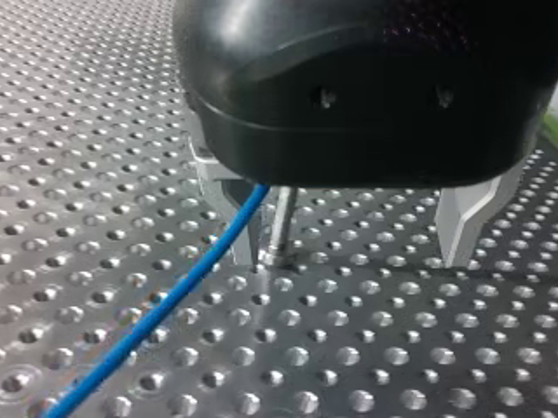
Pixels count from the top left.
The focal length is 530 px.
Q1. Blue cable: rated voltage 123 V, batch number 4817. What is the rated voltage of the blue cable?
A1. The blue cable is rated at 123 V.

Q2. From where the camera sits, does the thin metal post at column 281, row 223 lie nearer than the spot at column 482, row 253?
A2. yes

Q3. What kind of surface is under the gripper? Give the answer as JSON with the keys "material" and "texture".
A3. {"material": "metal", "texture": "covered in rows of small round dimples or holes"}

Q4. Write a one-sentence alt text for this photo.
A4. A robot gripper with pale fingers reaches over a dimpled metal surface, near a blue cable and a thin metal rod.

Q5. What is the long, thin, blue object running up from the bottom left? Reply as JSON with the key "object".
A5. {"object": "cable"}

